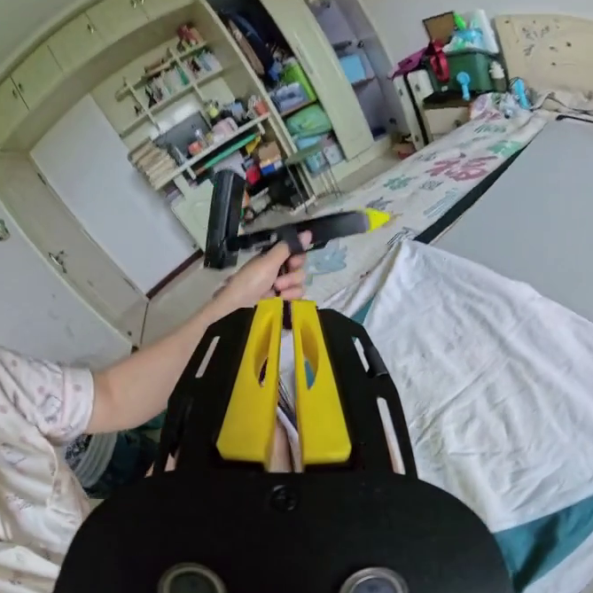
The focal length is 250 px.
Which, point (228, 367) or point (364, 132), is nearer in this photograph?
point (228, 367)

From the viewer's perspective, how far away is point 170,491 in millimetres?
41

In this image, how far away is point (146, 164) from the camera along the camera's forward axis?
1.687 meters

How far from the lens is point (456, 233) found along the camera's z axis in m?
0.402

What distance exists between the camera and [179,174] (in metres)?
1.854

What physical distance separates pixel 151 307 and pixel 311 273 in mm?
2564

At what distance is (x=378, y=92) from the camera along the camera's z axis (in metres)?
2.161

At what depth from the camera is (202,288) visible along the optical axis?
209.6cm

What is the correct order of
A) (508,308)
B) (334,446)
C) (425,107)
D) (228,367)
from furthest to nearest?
(425,107) → (508,308) → (228,367) → (334,446)

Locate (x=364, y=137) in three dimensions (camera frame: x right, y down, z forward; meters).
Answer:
(0.693, -1.604, 2.216)

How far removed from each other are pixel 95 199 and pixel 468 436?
3.140 m

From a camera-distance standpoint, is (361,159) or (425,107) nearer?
(425,107)

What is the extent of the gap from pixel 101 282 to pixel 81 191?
105.7 cm

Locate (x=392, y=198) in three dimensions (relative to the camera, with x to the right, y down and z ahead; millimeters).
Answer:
(261, -267, 632)

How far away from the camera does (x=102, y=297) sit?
1.812 m

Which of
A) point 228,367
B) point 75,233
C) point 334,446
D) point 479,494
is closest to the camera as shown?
point 334,446

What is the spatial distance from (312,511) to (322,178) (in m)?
2.518

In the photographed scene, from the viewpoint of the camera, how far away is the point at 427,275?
36.0 cm

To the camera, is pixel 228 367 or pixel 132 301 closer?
pixel 228 367

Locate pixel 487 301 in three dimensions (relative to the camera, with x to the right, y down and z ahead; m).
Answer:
(0.250, 0.004, 0.273)

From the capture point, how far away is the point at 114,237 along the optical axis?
2271 millimetres

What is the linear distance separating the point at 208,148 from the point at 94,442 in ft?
6.883

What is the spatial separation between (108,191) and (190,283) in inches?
53.36
